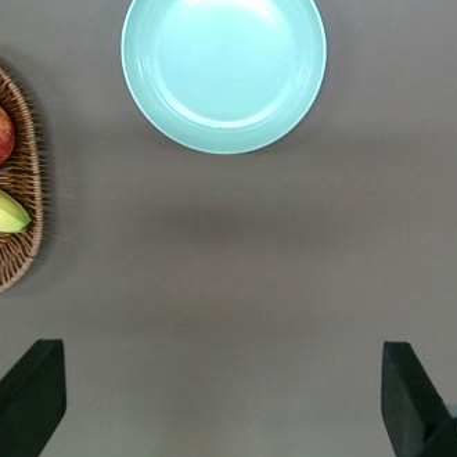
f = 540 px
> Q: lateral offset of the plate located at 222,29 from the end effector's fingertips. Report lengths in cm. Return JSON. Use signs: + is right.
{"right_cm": -2.7}
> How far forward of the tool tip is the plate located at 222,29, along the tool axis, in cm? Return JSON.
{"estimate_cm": 38.2}
